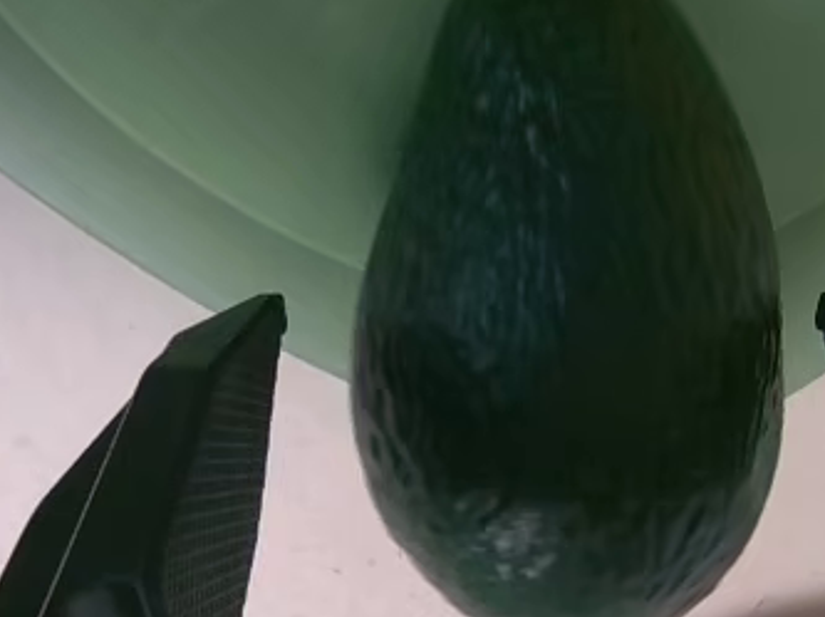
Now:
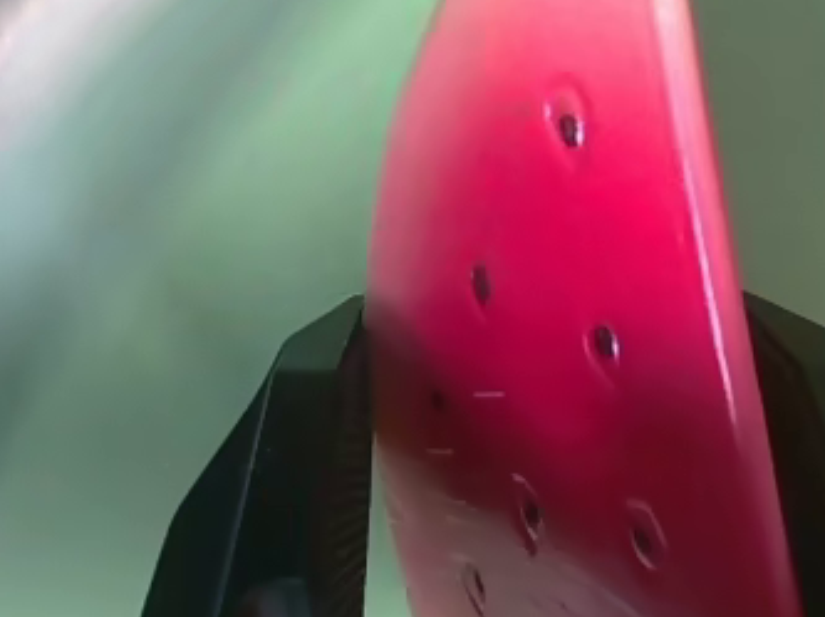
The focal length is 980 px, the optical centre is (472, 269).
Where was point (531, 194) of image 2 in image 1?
out of view
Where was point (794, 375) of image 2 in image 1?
on the gripper
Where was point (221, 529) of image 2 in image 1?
on the gripper
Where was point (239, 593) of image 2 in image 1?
on the gripper
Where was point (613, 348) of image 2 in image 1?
out of view
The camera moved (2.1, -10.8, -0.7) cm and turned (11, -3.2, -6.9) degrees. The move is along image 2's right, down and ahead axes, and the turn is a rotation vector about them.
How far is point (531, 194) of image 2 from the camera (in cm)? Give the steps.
In image 1: out of view, so can't triangulate
Estimated depth: about 9.4 cm
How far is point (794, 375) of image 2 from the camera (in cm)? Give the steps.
In image 1: it moves with the camera, so can't triangulate
Estimated depth: about 10.3 cm
